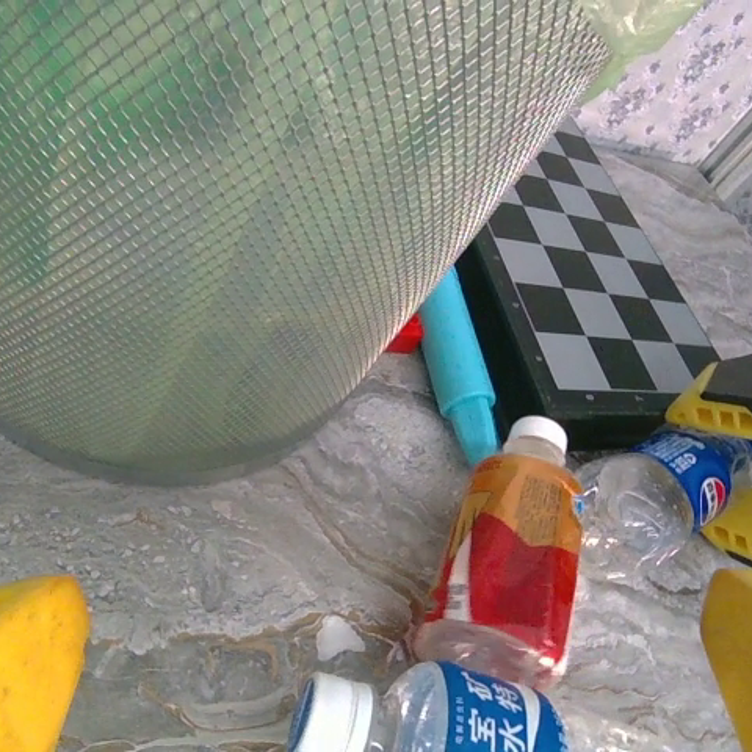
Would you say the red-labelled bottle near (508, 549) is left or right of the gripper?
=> The answer is right.
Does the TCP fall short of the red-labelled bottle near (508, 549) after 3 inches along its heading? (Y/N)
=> Y.
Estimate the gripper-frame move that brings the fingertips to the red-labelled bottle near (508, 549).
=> The gripper should go 1.9 inches right, 4.0 inches down and 5.1 inches forward.
